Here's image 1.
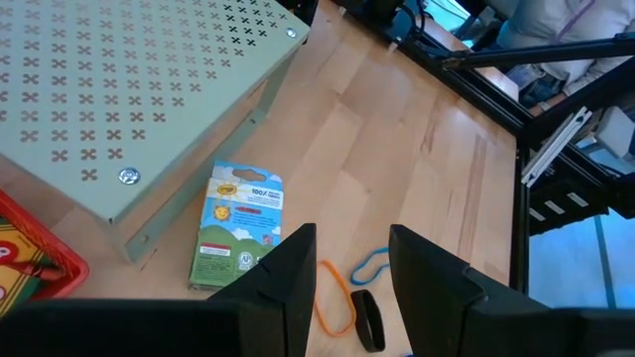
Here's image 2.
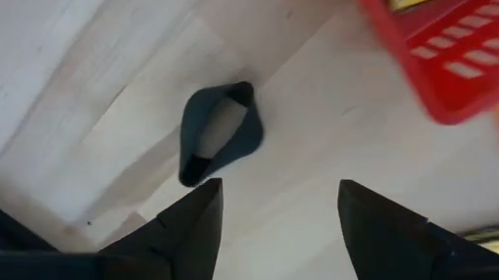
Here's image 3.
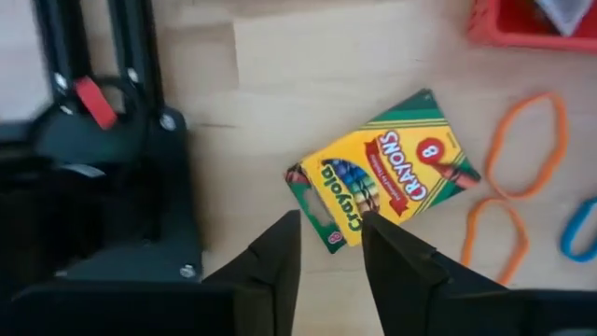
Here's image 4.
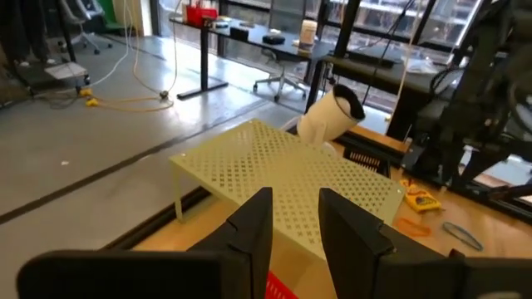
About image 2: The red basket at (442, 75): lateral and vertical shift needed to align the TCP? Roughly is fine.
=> Right 5cm, then up 4cm.
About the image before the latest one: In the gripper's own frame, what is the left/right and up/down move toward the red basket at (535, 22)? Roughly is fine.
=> Right 13cm, then up 8cm.
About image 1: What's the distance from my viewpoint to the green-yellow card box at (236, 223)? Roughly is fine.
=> 28cm.
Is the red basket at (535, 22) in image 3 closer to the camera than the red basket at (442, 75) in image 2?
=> No.
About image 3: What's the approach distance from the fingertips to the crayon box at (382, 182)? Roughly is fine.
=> 9cm.
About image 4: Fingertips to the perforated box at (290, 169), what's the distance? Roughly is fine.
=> 31cm.
